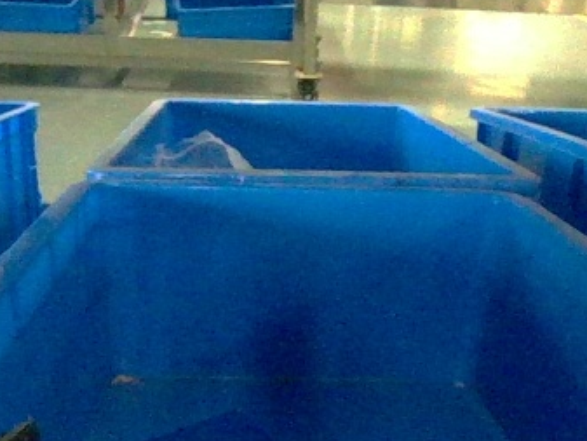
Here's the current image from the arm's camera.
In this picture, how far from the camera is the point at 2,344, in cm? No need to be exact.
About 30 centimetres.
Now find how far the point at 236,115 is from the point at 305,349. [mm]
About 496 millimetres.
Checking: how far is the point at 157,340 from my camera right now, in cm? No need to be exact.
About 53 centimetres.
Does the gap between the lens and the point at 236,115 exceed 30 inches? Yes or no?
Yes.
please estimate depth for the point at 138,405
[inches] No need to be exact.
About 20 inches.
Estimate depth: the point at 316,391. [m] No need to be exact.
About 0.53 metres.
